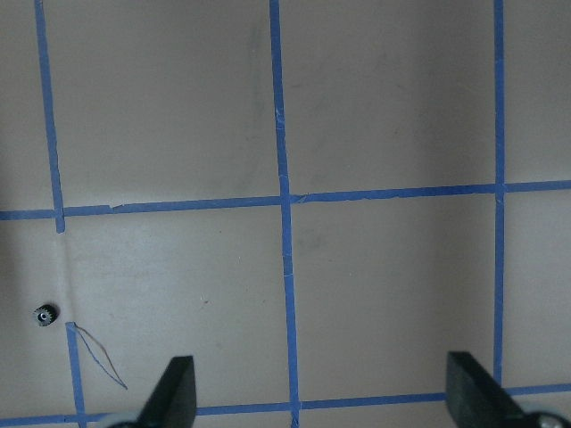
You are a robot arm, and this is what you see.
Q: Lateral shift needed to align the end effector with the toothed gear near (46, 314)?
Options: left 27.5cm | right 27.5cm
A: left 27.5cm
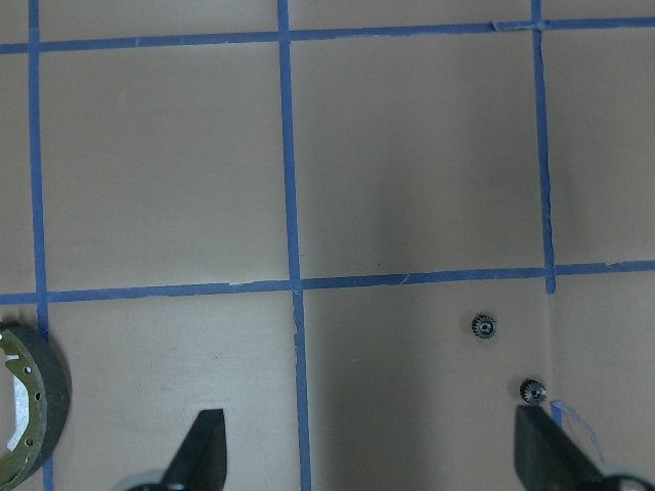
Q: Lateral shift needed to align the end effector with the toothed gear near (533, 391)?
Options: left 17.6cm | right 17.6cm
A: right 17.6cm
